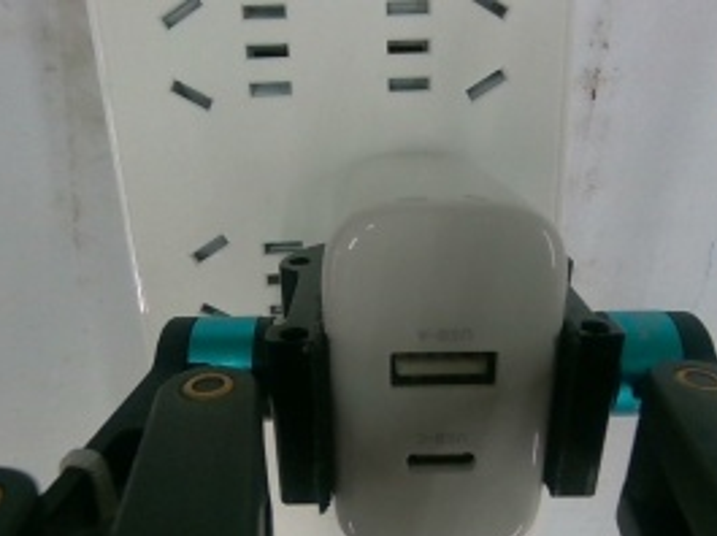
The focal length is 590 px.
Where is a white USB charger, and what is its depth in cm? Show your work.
Pixel: (436, 393)
Edges: (331, 377), (550, 377)
Size in the image = 550 − 331 = 219 px
True size ≈ 3.3 cm
Distance = focal length × true size / size in the image = 590 × 3.3 / 219 = 8.9 cm
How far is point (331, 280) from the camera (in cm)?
8.4
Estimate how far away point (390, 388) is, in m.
0.088
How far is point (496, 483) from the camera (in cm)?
9.4
